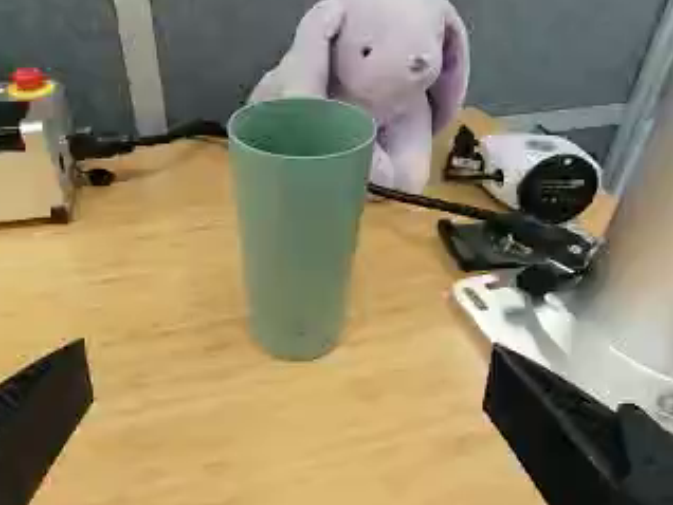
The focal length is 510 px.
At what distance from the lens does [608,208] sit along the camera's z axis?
562mm

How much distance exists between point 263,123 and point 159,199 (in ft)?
0.880

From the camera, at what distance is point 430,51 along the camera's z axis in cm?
47.8

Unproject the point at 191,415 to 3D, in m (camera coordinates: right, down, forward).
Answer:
(-0.098, 0.109, 0.331)

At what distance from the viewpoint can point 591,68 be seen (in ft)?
2.897

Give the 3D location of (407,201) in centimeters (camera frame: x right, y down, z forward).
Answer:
(6.9, -5.1, 51.8)

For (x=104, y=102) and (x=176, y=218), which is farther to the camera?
(x=104, y=102)

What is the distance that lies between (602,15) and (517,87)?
0.163 meters

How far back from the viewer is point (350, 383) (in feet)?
1.190

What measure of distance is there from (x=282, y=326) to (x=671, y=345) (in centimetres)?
25.1

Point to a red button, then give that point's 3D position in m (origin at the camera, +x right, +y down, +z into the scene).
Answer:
(28,79), at (-0.311, -0.175, 0.477)

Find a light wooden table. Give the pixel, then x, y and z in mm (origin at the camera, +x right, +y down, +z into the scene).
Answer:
(155, 495), at (-106, 142, 289)

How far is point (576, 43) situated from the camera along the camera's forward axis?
33.16 inches

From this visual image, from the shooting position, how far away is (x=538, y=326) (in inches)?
16.14

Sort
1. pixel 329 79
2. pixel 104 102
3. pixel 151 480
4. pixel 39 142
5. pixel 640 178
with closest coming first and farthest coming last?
pixel 151 480
pixel 640 178
pixel 39 142
pixel 329 79
pixel 104 102

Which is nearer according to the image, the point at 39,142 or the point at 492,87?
the point at 39,142

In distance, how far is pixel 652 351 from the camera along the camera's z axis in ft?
1.157

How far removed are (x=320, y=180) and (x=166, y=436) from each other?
192mm

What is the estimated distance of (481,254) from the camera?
47.4 centimetres
